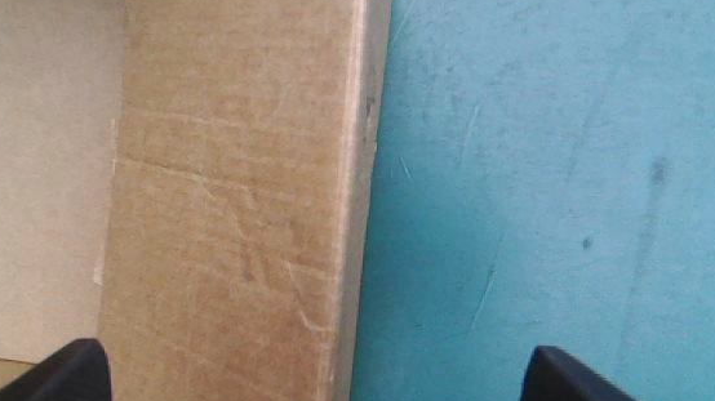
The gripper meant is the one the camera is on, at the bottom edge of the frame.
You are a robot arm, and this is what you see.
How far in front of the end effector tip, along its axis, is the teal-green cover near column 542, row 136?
14.1cm ahead.
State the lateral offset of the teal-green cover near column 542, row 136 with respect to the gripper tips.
8.9cm to the right, more or less.
